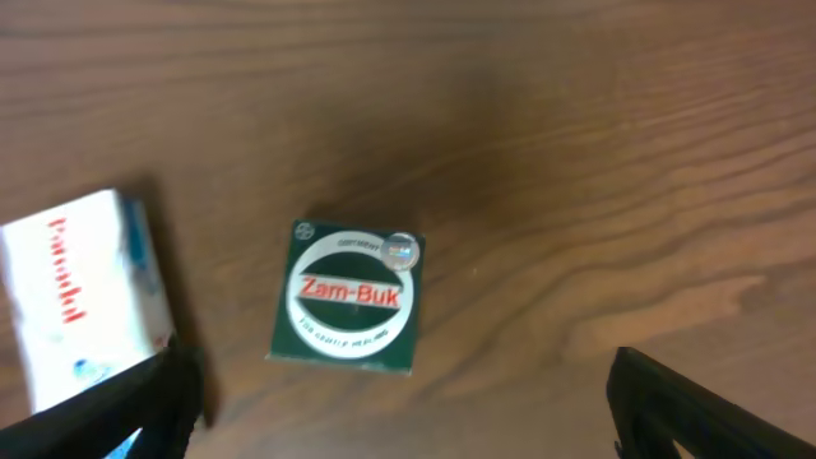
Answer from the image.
Question: Please estimate the fingertips' distance from the white box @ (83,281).
[1] 15.7 centimetres
[2] 7.7 centimetres
Answer: 1

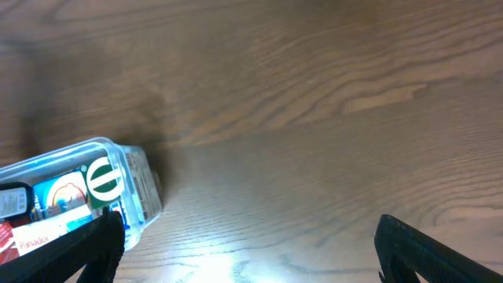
Question: Please estimate the fingertips' distance from the container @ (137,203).
[1] 25.3 centimetres
[2] 16.9 centimetres
Answer: 1

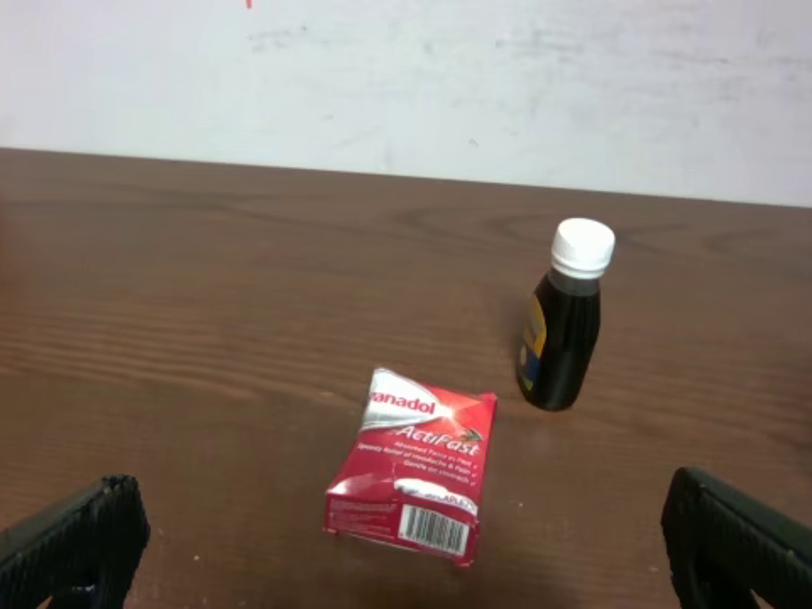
Question: Please estimate the fingertips' distance from the packet.
[1] 15.5 centimetres
[2] 32.7 centimetres
[3] 144.7 centimetres
[4] 68.8 centimetres
Answer: 1

